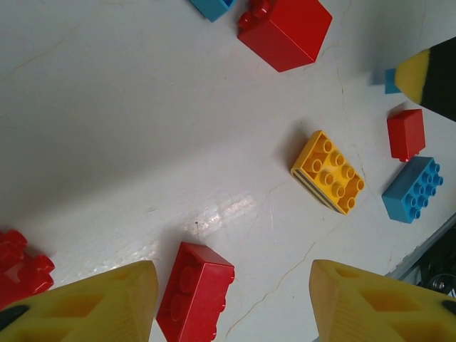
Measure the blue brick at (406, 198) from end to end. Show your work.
Actual size ≈ 6.8 cm
Edges: (391, 218), (435, 162)
Size in the image = √((435 − 391)² + (218 − 162)²) = 71 px
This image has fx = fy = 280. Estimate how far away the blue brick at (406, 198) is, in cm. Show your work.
Depth = focal length × actual size ÷ size in the image = 280 × 6.8 ÷ 71 = 26.8 cm
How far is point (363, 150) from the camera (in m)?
0.243
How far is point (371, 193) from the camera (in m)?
0.255
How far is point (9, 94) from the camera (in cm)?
11.8
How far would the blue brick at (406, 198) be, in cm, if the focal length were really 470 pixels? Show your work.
Depth = focal length × actual size ÷ size in the image = 470 × 6.8 ÷ 71 = 45.0 cm
